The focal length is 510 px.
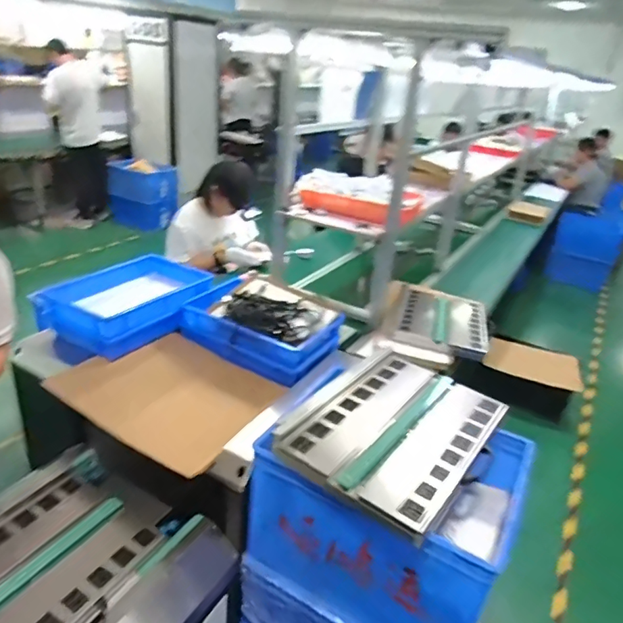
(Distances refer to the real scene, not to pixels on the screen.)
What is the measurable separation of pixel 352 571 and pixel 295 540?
0.14m

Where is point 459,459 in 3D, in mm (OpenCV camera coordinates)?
(305, 304, 1045)

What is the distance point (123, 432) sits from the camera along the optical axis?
4.170ft

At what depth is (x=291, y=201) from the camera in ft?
6.29

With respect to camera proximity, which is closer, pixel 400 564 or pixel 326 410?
pixel 400 564

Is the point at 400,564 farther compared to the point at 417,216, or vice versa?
the point at 417,216

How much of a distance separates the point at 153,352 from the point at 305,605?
0.75 m

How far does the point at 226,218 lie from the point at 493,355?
1.55 meters

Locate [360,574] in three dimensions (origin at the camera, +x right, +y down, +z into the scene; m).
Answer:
(0.102, 0.546, 1.056)

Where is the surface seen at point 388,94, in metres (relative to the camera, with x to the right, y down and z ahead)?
(0.359, -1.018, 2.379)

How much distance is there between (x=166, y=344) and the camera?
1.44 m

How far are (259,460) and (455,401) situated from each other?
49.4 centimetres

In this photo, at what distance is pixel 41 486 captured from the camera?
1216 mm

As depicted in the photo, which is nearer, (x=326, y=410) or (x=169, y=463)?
(x=326, y=410)

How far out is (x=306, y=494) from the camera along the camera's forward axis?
102.7cm

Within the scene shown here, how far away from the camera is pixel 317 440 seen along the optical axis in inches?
40.99

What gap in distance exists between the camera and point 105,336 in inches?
54.77

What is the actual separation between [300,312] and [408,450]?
0.62 m

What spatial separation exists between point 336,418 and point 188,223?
54.45 inches

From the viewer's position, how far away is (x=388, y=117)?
242.3cm

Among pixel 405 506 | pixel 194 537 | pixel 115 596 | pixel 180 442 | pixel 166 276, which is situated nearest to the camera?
pixel 405 506

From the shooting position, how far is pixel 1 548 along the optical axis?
43.53 inches

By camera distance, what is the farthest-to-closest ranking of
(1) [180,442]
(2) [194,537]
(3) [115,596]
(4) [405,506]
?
(1) [180,442] → (2) [194,537] → (3) [115,596] → (4) [405,506]
